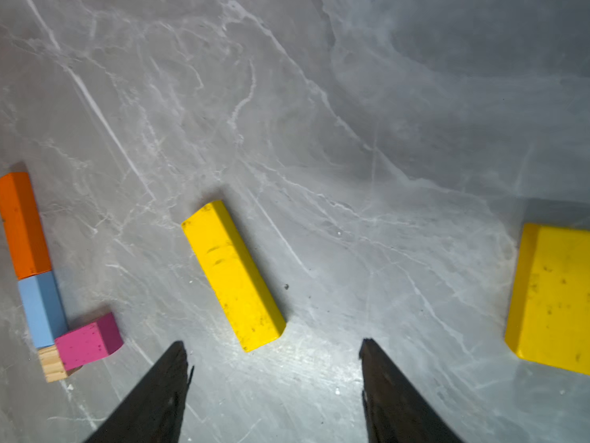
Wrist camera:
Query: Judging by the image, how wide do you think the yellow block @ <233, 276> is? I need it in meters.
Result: around 0.03 m
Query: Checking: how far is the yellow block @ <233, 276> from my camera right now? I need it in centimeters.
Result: around 17 cm
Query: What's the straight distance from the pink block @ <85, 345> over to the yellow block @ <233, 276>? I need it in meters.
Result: around 0.16 m
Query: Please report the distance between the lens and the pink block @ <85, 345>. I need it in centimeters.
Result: around 22 cm
